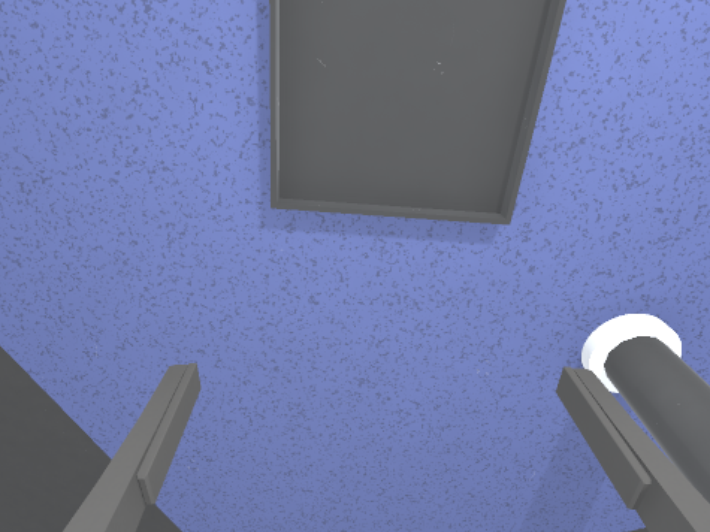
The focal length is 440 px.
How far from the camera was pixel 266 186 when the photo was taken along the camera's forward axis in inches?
15.90

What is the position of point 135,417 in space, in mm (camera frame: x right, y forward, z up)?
(-270, 526, -186)

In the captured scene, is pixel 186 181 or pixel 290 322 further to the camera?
pixel 290 322

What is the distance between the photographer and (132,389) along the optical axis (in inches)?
19.97

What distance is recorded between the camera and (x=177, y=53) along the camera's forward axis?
0.357 metres

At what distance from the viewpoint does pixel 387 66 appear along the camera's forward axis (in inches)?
14.16

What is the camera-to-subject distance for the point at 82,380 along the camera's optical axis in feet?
1.646

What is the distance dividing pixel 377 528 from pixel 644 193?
529mm

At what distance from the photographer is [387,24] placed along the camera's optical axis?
347 millimetres

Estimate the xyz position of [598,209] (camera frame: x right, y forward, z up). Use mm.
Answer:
(221, 415, 51)

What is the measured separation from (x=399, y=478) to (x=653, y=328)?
0.342m

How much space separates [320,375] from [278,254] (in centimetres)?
15.4

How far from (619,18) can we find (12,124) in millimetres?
506

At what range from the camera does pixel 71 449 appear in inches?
59.89

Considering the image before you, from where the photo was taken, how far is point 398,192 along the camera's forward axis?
0.404 metres
